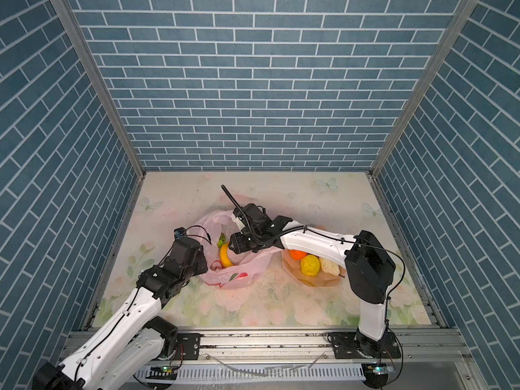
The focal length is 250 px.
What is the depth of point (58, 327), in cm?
72.2
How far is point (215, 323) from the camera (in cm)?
79.8
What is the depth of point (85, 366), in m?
0.413
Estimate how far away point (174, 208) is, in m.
1.087
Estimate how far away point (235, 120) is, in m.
1.048
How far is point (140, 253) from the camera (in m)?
0.954
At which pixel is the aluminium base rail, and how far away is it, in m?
(225, 357), 0.742 m
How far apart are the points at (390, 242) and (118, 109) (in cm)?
124.6
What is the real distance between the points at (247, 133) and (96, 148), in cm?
60.0
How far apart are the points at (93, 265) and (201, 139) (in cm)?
65.8
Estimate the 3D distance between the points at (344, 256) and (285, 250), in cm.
16.8
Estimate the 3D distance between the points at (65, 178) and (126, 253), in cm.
35.6
